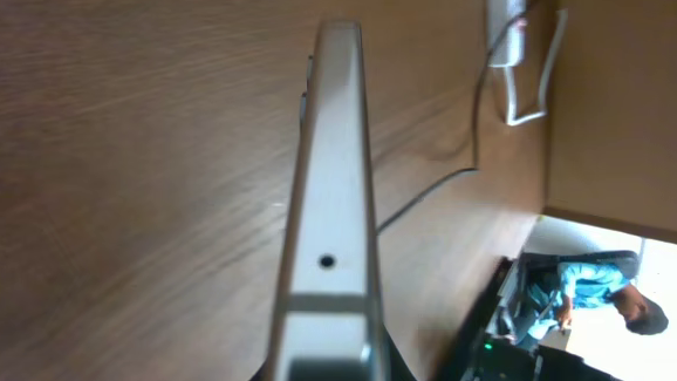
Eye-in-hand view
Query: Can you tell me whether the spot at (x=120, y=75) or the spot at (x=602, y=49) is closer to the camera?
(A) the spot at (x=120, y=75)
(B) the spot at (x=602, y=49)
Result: A
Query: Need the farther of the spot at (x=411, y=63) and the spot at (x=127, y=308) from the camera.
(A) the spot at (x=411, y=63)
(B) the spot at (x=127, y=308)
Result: A
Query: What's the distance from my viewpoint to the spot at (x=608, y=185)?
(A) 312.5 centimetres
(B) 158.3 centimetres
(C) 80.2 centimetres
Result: C
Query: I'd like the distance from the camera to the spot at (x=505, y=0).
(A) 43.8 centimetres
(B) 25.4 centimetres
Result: A
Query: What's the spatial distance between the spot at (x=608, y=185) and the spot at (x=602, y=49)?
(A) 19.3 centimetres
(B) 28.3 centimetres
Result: B
